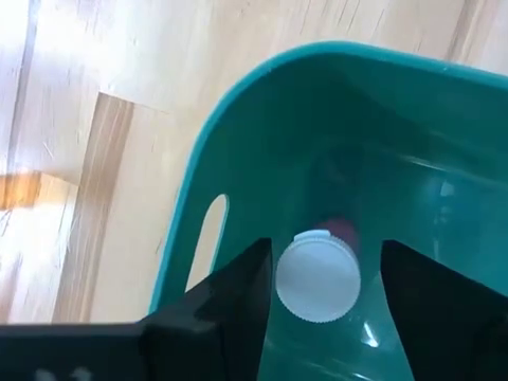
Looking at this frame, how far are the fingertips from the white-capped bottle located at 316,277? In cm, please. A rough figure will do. 1 cm
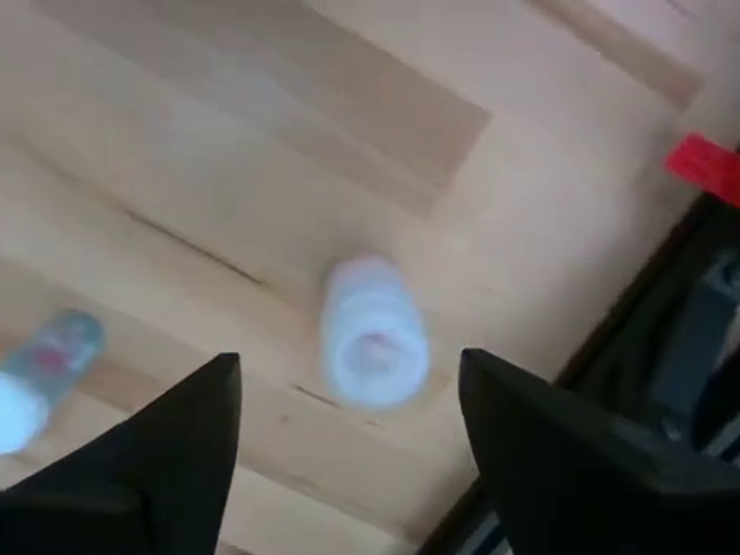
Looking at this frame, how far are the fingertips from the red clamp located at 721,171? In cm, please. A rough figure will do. 15 cm
